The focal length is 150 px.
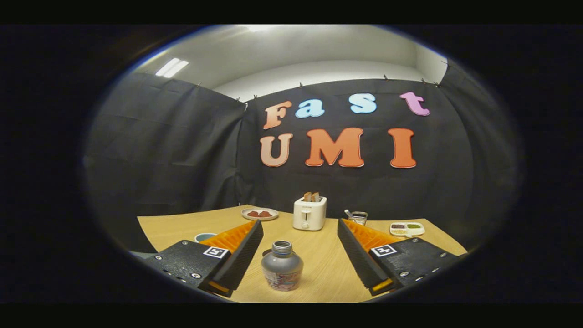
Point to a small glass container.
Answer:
[358,216]

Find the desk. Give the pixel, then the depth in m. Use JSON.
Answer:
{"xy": [325, 266], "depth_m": 0.306}

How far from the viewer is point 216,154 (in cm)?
100.6

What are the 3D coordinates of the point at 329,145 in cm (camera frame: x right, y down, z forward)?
(20.1, -17.4, 87.7)

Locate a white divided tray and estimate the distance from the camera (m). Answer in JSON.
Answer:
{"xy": [406, 229], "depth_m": 0.455}

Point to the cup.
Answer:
[204,236]

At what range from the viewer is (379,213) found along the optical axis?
2.394 ft

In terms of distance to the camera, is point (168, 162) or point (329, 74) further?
point (329, 74)

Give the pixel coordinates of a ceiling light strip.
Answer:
(173, 69)

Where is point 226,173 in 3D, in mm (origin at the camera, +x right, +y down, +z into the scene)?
(-538, 33, 1070)

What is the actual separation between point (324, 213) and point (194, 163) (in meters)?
0.878

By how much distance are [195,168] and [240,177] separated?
1.283 feet

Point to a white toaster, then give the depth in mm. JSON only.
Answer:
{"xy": [309, 213], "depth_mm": 577}

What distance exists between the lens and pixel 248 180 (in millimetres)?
1154

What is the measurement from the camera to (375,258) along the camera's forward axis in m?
0.065

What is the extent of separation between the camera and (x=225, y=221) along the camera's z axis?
0.630 meters

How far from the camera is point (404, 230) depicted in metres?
0.453

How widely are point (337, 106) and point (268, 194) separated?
0.849 metres

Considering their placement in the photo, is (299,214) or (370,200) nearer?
(299,214)

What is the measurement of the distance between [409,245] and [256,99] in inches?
56.13

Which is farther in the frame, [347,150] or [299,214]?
[347,150]

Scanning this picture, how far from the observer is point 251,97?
4.378ft

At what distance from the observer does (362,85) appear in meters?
0.769
